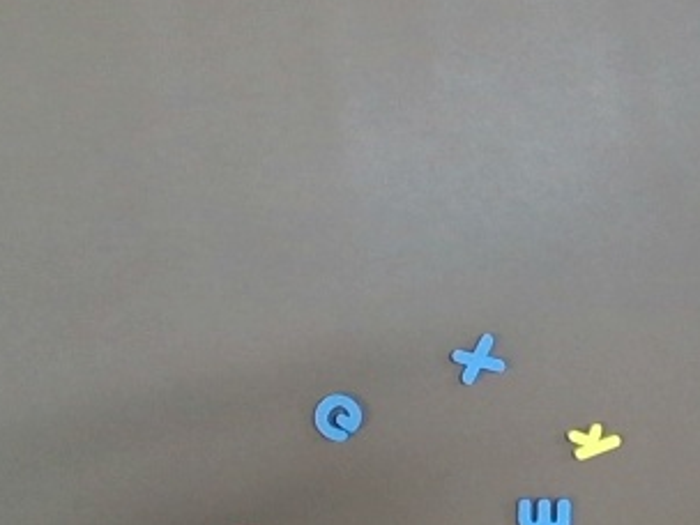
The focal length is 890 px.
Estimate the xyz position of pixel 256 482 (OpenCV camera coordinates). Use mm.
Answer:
(-64, 154, 630)

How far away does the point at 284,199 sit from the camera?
62.5cm

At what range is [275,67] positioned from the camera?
24.50 inches

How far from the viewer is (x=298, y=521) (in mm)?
629

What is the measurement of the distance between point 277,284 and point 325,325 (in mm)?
44

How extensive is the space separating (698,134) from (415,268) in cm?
22.2

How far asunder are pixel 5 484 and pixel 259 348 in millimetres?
199

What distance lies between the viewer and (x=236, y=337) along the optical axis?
62.8cm

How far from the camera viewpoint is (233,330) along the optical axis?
2.062 feet

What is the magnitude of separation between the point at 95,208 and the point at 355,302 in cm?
19.0

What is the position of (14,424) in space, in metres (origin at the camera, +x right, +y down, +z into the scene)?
(-0.230, 0.112, 0.637)

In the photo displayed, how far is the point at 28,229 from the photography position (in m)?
0.633

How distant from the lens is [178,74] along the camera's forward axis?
2.052 ft

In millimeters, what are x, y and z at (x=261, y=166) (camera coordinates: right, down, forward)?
(-60, -66, 625)

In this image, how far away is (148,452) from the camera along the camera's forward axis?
0.633 m

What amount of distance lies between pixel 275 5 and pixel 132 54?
0.339 feet

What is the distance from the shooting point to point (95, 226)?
2.069 ft

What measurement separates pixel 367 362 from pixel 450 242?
10.2 centimetres
